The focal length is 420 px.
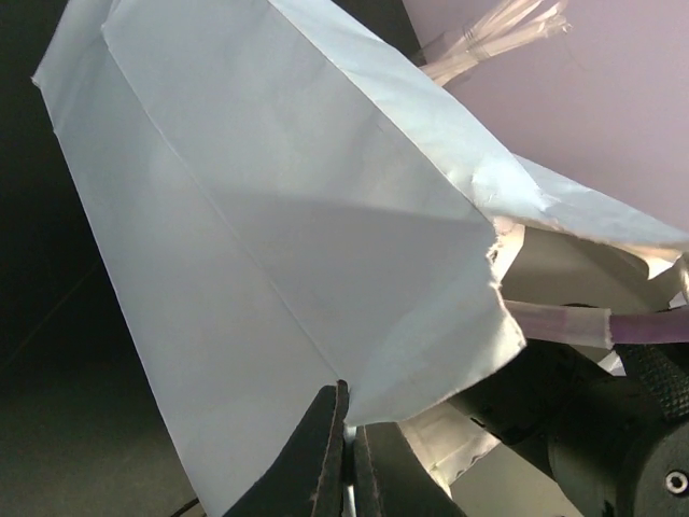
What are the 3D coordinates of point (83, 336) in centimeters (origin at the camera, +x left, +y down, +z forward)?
(15.2, 4.4, 24.3)

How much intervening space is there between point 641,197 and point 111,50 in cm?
71.5

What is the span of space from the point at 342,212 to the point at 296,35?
5.5 cm

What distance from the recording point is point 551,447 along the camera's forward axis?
15.5cm

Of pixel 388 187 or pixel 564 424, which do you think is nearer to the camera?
pixel 388 187

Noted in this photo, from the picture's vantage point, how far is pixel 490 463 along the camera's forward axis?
50.6 cm

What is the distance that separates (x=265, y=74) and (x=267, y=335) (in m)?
0.07

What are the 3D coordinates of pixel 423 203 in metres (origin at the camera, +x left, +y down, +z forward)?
(-0.017, -0.013, 0.093)

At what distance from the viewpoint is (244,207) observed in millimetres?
119

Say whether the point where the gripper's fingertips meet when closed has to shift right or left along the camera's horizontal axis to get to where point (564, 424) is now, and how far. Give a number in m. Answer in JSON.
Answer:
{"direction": "right", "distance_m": 0.079}

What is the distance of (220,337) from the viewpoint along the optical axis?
0.13 meters

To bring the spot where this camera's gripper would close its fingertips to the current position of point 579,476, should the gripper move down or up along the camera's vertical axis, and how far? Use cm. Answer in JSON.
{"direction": "down", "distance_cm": 3.5}

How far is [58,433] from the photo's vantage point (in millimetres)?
222

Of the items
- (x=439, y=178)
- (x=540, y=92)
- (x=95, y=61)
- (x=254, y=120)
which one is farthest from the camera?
(x=540, y=92)

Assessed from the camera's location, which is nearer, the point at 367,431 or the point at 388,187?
the point at 367,431

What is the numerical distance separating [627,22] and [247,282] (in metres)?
0.74

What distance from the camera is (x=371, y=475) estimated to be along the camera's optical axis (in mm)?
56

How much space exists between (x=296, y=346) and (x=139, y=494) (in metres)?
0.20

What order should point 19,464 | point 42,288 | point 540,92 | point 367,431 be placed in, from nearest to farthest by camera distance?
point 367,431, point 19,464, point 42,288, point 540,92

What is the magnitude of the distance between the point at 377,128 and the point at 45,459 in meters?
0.24

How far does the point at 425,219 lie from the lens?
0.09 metres

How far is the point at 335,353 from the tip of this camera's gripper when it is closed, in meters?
0.01

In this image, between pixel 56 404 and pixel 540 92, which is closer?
pixel 56 404

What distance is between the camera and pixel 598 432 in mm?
132

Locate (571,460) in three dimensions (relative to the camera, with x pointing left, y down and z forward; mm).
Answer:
(-75, 66, 139)

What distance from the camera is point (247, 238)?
4.69 inches

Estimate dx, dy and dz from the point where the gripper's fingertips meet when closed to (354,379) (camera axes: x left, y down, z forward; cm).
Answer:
(-0.2, -0.6, 0.0)
